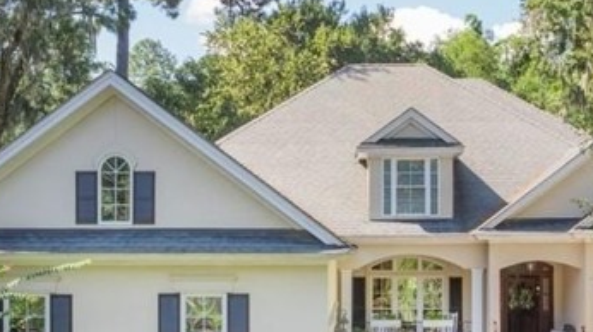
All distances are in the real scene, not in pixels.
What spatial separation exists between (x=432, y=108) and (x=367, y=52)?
50.0 ft

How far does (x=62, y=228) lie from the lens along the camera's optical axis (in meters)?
14.3

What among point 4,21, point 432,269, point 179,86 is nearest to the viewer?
point 432,269

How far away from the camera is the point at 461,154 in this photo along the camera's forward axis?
77.1ft

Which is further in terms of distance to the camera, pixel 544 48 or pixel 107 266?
pixel 544 48

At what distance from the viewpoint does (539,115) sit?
2579 centimetres

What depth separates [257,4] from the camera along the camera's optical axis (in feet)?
120

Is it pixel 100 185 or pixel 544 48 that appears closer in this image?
pixel 100 185

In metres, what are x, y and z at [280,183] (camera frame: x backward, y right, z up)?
(-23.16, -0.44, -0.54)

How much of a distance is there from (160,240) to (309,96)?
13.5m

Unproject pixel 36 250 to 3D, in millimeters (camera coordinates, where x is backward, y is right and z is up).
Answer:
(-13723, -4336, -1444)

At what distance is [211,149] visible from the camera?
13998 mm

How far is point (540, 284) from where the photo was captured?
2264cm

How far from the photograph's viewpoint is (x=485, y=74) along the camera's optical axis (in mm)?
49888

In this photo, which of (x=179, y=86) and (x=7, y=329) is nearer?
(x=7, y=329)

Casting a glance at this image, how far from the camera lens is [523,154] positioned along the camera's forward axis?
2370 cm

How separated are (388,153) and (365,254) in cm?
278

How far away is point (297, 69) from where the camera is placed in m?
35.1

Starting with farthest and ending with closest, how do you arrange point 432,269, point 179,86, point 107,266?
point 179,86 → point 432,269 → point 107,266

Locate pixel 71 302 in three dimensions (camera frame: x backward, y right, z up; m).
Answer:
(-13.79, -3.81, -2.33)

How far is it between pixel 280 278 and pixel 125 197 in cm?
310

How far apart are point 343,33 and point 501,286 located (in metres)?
20.0

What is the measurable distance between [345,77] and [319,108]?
200cm
